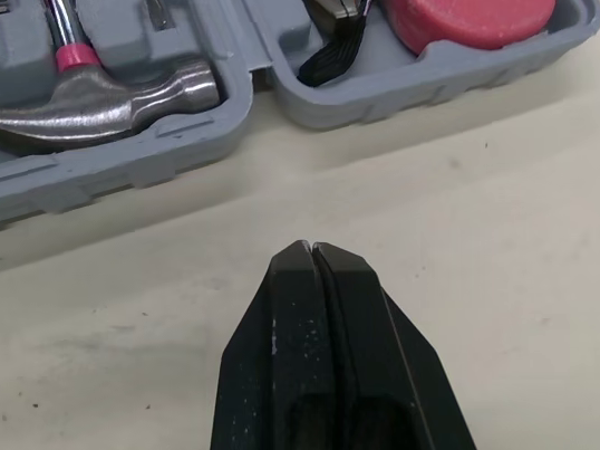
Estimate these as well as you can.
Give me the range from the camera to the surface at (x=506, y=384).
0.122 m
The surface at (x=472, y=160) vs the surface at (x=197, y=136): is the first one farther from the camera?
yes
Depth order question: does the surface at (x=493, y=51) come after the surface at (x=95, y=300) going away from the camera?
yes
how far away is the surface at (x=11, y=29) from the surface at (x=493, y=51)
0.150 m
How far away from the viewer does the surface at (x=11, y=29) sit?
0.126 m
